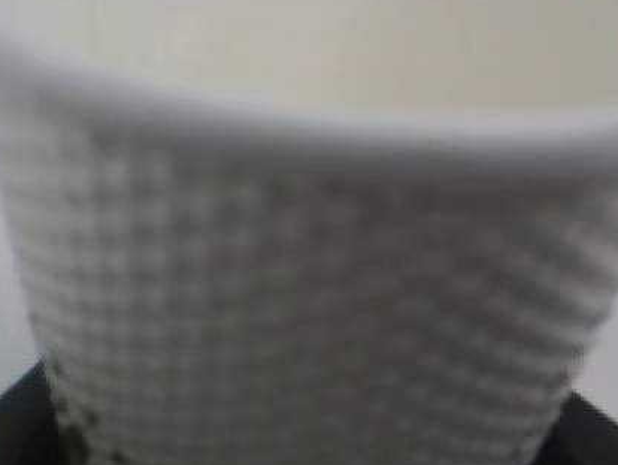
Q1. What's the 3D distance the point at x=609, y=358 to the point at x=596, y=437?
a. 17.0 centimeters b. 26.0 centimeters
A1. a. 17.0 centimeters

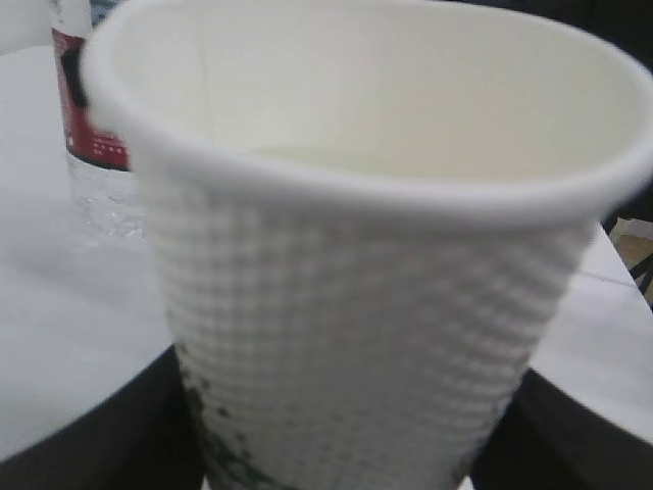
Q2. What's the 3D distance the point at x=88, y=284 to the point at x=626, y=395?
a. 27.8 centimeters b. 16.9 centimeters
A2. a. 27.8 centimeters

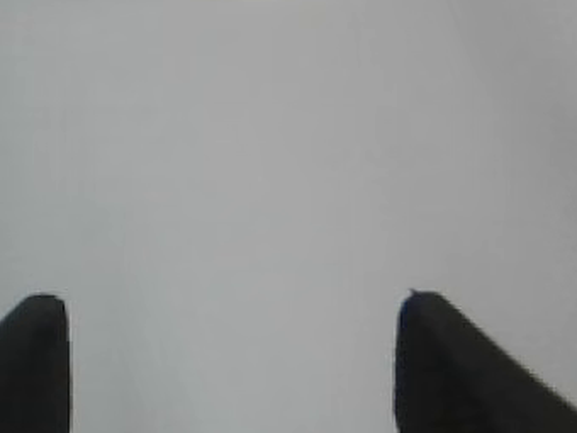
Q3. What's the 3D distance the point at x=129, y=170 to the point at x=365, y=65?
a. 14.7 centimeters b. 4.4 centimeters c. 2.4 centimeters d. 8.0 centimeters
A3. a. 14.7 centimeters

